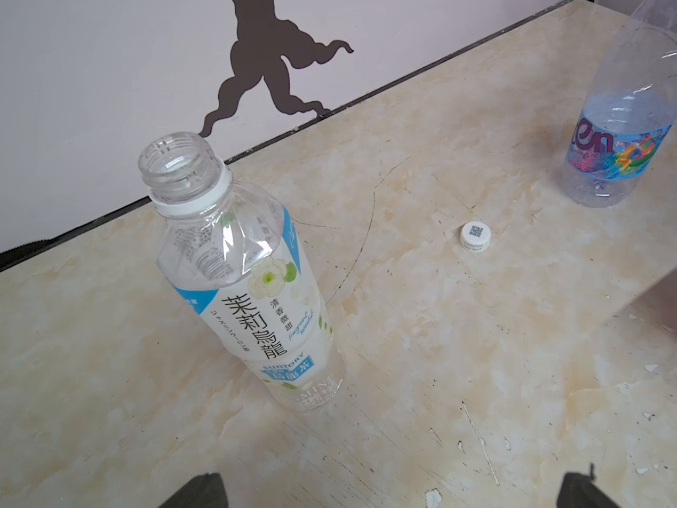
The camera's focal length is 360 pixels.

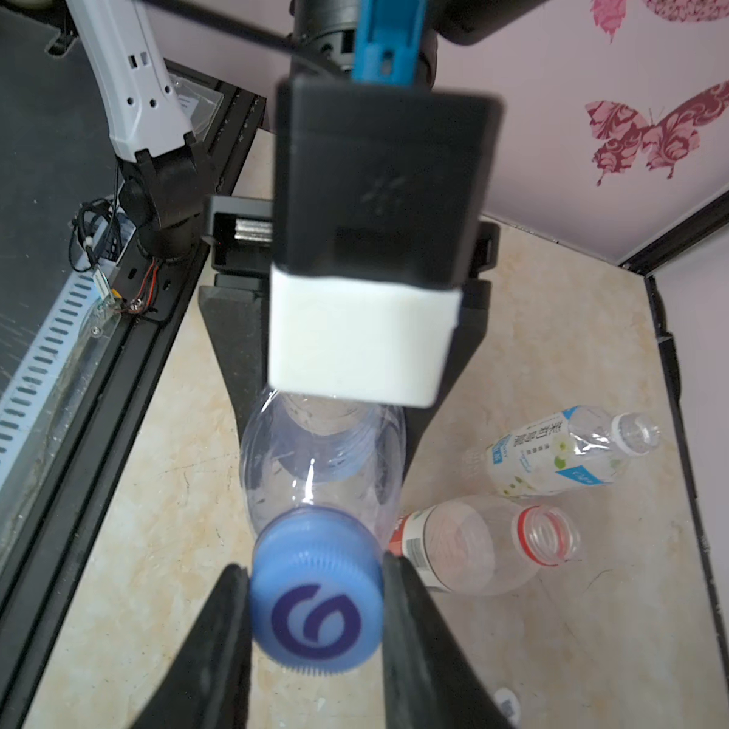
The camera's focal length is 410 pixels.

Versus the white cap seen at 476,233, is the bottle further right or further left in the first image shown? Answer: left
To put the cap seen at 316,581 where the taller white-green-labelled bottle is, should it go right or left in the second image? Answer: right
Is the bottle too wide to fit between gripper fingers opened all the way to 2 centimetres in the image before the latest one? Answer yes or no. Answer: yes
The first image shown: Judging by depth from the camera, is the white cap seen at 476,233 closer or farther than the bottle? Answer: farther
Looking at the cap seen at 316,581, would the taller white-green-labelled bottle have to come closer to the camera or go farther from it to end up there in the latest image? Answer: closer
